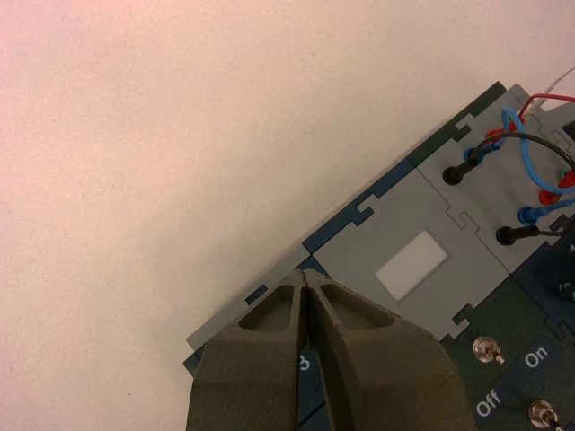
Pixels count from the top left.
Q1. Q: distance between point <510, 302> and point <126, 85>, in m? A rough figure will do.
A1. Straight line: 0.38 metres.

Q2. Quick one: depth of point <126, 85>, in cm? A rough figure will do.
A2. Approximately 37 centimetres.

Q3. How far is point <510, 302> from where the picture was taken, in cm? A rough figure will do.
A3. The camera is 27 centimetres from point <510, 302>.

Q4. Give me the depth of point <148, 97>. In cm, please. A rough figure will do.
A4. Point <148, 97> sits about 37 centimetres away.

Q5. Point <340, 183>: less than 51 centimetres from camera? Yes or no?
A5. yes

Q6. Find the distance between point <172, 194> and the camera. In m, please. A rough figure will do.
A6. 0.35 metres, roughly.

